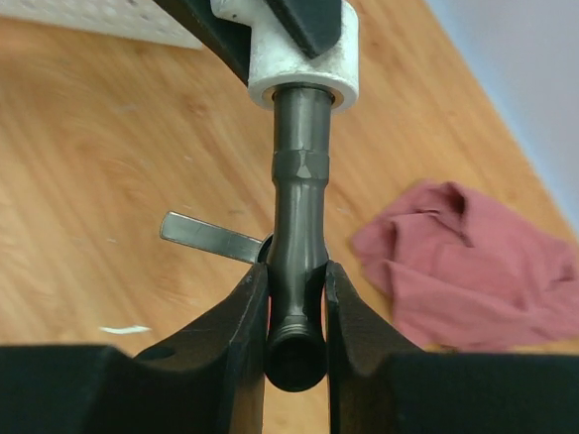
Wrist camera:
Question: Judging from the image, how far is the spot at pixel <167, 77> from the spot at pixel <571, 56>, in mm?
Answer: 517

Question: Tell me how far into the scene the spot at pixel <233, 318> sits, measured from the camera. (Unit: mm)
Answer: 95

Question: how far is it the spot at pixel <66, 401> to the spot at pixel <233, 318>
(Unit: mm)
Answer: 64

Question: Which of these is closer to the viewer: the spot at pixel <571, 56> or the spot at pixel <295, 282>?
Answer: spot at pixel <295, 282>

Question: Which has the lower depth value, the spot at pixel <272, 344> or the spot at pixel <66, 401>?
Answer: spot at pixel <66, 401>

